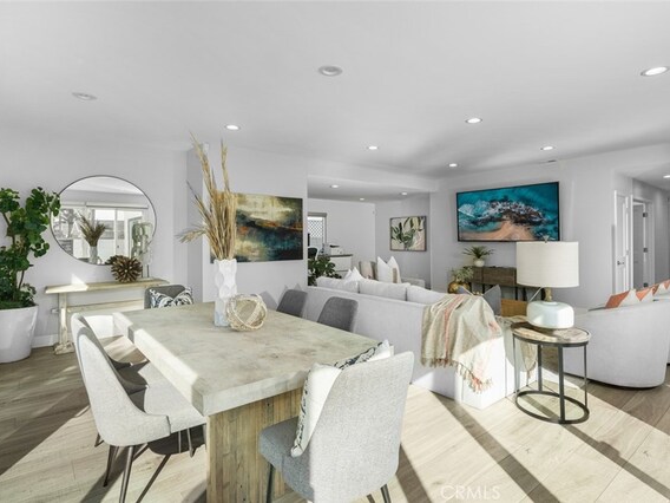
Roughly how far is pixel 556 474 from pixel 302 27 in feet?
9.14

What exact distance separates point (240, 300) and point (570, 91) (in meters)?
3.03

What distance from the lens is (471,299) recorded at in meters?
2.94

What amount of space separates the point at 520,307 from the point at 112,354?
14.8 feet

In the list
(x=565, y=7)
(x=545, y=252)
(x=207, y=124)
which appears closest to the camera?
(x=565, y=7)

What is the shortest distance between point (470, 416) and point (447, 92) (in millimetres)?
2484

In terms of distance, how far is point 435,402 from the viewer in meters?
2.97

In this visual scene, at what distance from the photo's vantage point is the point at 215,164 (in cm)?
486

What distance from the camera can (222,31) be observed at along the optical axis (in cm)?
226

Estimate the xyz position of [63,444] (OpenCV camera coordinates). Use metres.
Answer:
(-1.65, 1.18, 2.46)

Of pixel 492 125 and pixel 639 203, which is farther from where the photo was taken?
pixel 639 203

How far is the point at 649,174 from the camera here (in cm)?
571

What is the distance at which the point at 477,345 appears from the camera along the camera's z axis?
274 centimetres

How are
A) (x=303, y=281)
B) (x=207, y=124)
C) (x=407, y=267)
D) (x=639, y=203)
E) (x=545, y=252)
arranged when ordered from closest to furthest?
(x=545, y=252), (x=207, y=124), (x=303, y=281), (x=639, y=203), (x=407, y=267)

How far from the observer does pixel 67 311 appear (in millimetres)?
4498

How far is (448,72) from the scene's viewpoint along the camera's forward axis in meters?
2.78

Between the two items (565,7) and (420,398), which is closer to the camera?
(565,7)

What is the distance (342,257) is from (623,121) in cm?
693

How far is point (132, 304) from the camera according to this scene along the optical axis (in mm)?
4828

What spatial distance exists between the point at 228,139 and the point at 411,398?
11.3 ft

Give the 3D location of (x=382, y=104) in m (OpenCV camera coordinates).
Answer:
(0.42, -1.29, 3.43)

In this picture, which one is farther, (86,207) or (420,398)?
(86,207)

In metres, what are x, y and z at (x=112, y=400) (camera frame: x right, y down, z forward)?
(-0.88, 0.59, 1.59)
